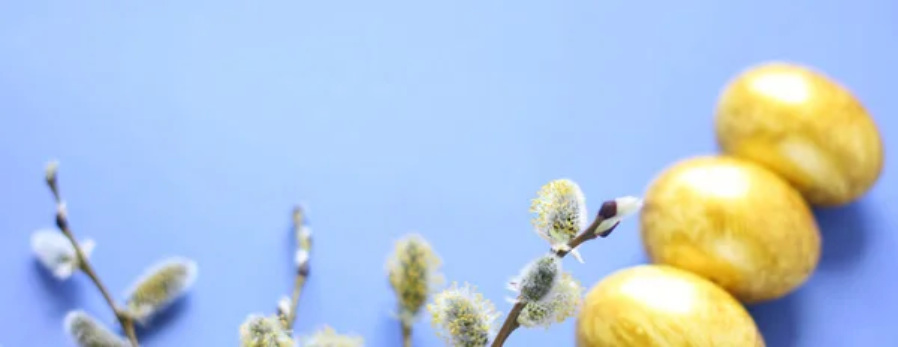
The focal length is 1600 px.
- For my lab report, what is the width of the fuzzy catkin at pixel (x=412, y=275)?
- 1.4 centimetres.
- Width across the golden egg at pixel (x=731, y=226), please.
Options: 3.8 centimetres | 5.3 centimetres
- 3.8 centimetres
- Let's figure out how wide the white catkin at pixel (x=160, y=287) is.
- 1.2 centimetres.
- From the image, estimate how long the golden egg at pixel (x=731, y=226) really is.
Options: 3.7 centimetres | 5.6 centimetres
- 5.6 centimetres
- Compute the depth of the fuzzy catkin at pixel (x=412, y=275) in camera coordinates.
Options: 46.4 centimetres | 69.9 centimetres
- 46.4 centimetres
